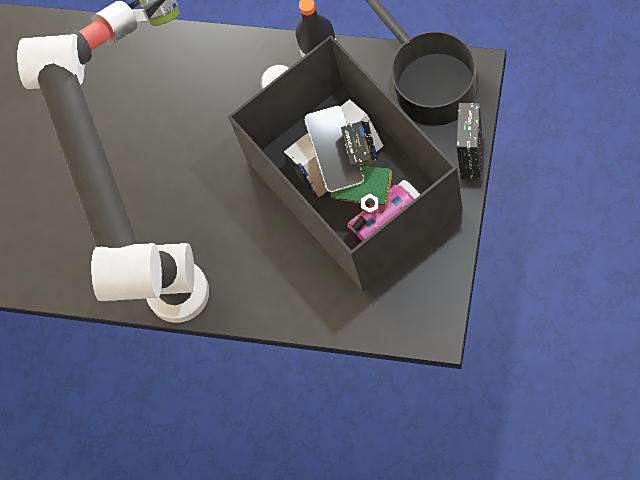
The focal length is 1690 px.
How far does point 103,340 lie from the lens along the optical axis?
14.368ft

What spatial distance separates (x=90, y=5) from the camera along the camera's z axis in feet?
15.526

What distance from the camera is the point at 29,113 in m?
3.584

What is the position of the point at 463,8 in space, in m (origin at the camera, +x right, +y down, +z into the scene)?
(0.389, -0.628, 4.581)

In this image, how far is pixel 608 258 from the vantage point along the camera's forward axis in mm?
4283

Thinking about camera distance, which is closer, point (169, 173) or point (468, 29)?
point (169, 173)

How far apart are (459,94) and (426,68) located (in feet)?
0.301

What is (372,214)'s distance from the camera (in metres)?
3.312

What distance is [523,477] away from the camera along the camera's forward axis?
411.7 cm

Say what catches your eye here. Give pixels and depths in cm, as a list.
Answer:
- pot (430,72): 349.4 cm
- box (469,141): 325.5 cm

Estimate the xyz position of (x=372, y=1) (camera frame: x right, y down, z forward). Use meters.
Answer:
(0.107, -0.487, 3.444)

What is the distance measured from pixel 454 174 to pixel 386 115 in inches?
9.34

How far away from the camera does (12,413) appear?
4.341 metres

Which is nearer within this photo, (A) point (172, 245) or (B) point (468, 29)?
(A) point (172, 245)

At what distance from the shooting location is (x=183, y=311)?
3347 millimetres

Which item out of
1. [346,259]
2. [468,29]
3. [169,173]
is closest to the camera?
[346,259]

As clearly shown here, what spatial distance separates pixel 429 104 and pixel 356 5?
1219 millimetres

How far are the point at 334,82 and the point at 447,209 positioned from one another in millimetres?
376
